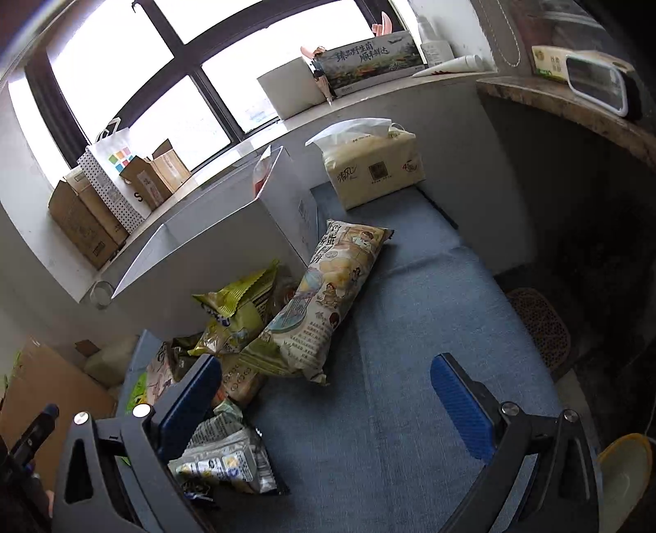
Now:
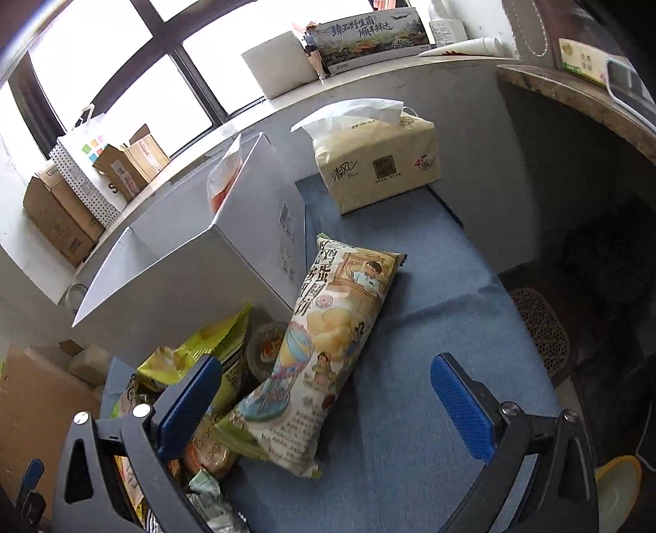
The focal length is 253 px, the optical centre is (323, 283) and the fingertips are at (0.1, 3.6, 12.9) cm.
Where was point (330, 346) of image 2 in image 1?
[335, 279]
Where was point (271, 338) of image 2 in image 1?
[291, 287]
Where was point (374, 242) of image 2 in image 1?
[370, 226]
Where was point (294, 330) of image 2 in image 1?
[310, 271]
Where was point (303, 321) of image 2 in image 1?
[316, 266]
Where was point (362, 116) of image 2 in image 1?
[360, 132]
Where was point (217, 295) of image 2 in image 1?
[250, 258]
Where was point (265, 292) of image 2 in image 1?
[289, 252]
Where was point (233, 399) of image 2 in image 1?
[260, 330]
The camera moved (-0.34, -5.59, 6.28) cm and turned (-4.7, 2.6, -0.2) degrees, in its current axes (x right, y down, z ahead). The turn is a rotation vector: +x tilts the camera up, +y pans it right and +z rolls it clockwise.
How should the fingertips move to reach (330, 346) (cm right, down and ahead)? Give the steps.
Match in image 1: (335, 279)
Lens distortion: small
Corrected for the turn = (335, 279) rotated by (4.7, -2.6, 0.2) degrees = (324, 258)
Parallax in y = 258 - 346 = -88 px
Pixels from centre = 258 - 283 = -25 px
Depth = (focal length * move down - pixels from centre * move ahead) / parallax = (253 * (-5.59) - (-25) * 6.28) / (-88) = (-1414.27 - (-157)) / (-88) = -1257.27 / (-88) = 14.3 cm
Right of the camera = (x - centre x) * depth / focal length = (330 - 323) * 14.3 / 253 = 0.4 cm
Down from the camera = (y - centre y) * depth / focal length = (346 - 283) * 14.3 / 253 = 3.6 cm
Offset = (right, down, depth) - fingertips = (0.4, 3.6, 14.3) - (0.1, 3.6, 12.9) = (0.3, 0.0, 1.4) cm
Between the fingers? maybe
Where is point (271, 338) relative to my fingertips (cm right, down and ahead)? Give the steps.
Match in image 1: (291, 287)
Lens distortion: small
Corrected for the turn = (291, 287) rotated by (4.7, -2.6, 0.2) degrees = (279, 266)
Parallax in y = 266 - 338 = -72 px
Pixels from centre = 266 - 283 = -17 px
Depth = (focal length * move down - pixels from centre * move ahead) / parallax = (253 * (-5.59) - (-17) * 6.28) / (-72) = (-1414.27 - (-106.76)) / (-72) = -1307.51 / (-72) = 18.2 cm
Right of the camera = (x - centre x) * depth / focal length = (271 - 323) * 18.2 / 253 = -3.7 cm
Down from the camera = (y - centre y) * depth / focal length = (338 - 283) * 18.2 / 253 = 4.0 cm
Offset = (right, down, depth) - fingertips = (-3.7, 4.0, 18.2) - (0.1, 3.6, 12.9) = (-3.8, 0.4, 5.3) cm
Between the fingers? no
